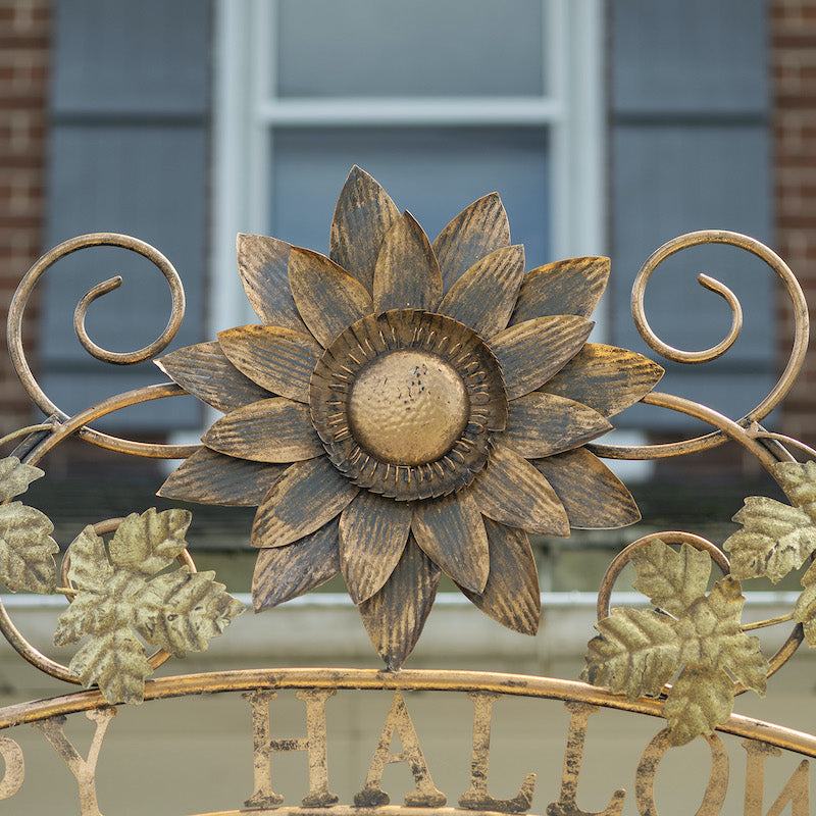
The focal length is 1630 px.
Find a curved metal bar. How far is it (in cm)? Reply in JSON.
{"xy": [720, 346], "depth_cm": 90.3}
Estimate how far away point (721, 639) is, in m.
0.897
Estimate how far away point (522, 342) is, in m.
0.909
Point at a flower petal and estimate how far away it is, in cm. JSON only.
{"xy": [401, 606], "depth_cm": 90.2}
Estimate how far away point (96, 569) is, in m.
0.906
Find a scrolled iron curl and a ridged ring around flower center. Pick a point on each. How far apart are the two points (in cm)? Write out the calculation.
Scrolled iron curl: at (97, 349), depth ≈ 91.8 cm
Ridged ring around flower center: at (408, 403), depth ≈ 89.4 cm
Gap in the image plane ≈ 17.7 cm
Depth gap = 91.8 - 89.4 = 2.4 cm
Distance = √(gap in the image plane² + depth gap²) = √(17.7² + 2.4²) = 17.9 cm
